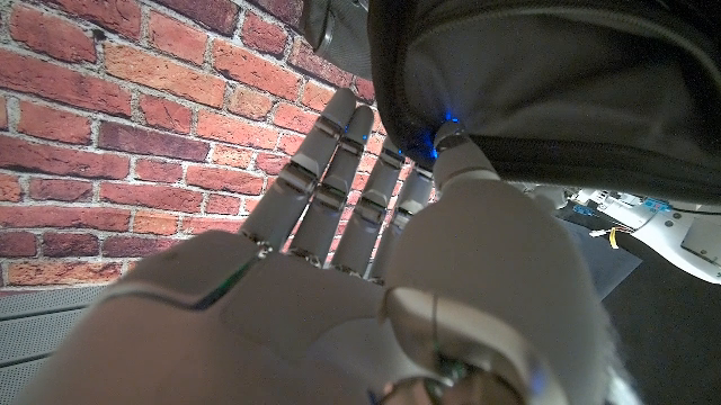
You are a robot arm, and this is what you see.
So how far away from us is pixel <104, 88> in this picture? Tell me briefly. 0.460m, roughly.
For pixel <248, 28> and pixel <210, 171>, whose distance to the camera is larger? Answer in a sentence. Pixel <210, 171> is the farther one.
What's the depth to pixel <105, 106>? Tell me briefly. 0.473m, roughly.
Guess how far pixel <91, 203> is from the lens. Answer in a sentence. The depth is 0.549m.
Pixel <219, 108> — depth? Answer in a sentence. Its depth is about 0.563m.
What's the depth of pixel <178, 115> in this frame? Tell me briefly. Looks like 0.534m.
